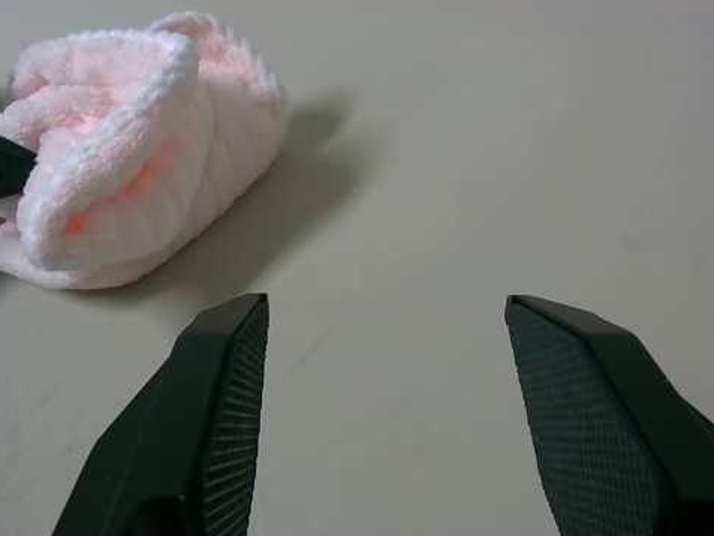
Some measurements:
depth check: the spot at pixel x=388, y=430 vs the spot at pixel x=400, y=334, which is farther
Answer in JSON.
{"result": "spot at pixel x=400, y=334"}
Between the spot at pixel x=560, y=436 and the spot at pixel x=48, y=402, which is nearer the lens? Answer in JSON.
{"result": "spot at pixel x=560, y=436"}
Give the depth of the spot at pixel x=611, y=484 relative to the camera. I need it in metres. Answer in JSON.
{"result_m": 0.069}
Need to know the nearer one: the spot at pixel x=246, y=111 or the spot at pixel x=662, y=403. Answer in JSON.
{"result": "spot at pixel x=662, y=403"}
How far is the spot at pixel x=246, y=111 to the spot at pixel x=662, y=403? I need it in metres. Answer in JSON.
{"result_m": 0.228}
Estimate how far the spot at pixel x=400, y=334 lies from the spot at pixel x=388, y=430 in the physical scene. I need it in metres. Answer in JSON.
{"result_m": 0.040}
